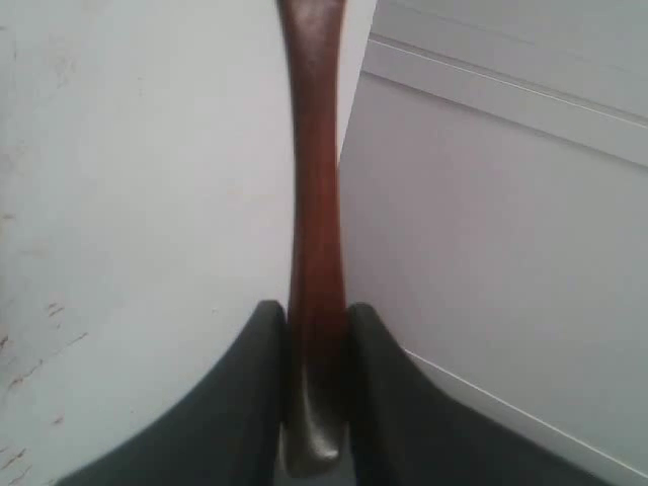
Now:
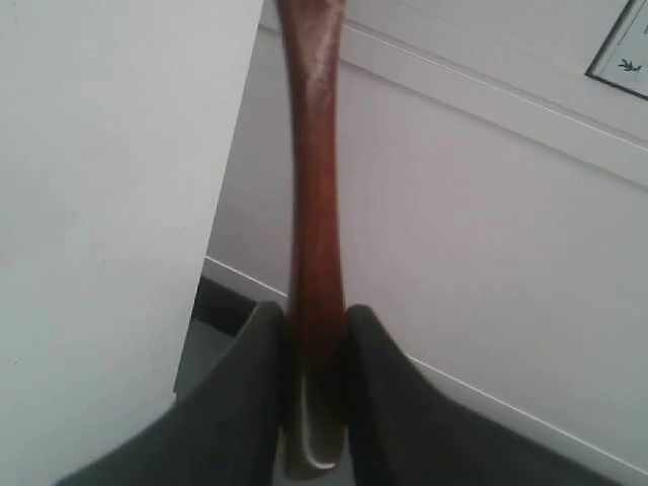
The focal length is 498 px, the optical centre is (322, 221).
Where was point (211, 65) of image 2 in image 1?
hidden
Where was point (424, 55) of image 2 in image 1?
[531, 86]
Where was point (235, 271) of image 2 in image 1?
hidden
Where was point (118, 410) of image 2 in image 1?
hidden
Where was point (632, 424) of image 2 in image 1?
out of view
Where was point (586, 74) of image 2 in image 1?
out of view
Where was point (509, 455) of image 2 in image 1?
on the gripper
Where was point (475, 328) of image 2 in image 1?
[601, 381]
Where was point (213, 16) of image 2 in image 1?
hidden
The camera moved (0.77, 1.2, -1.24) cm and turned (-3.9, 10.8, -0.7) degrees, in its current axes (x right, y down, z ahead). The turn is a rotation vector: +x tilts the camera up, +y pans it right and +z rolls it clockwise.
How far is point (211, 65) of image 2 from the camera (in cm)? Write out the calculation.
Match in image 1: hidden, so can't triangulate
Depth ≈ 41.8 cm
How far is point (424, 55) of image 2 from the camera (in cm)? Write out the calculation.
Match in image 1: (531, 86)
Lens distortion: small
Without the rotation = (531, 86) rotated by (3.9, -10.8, 0.7) degrees = (432, 60)
Disparity in x = 432 - 424 = 8 px, too small to triangulate
Depth ≈ 80.1 cm
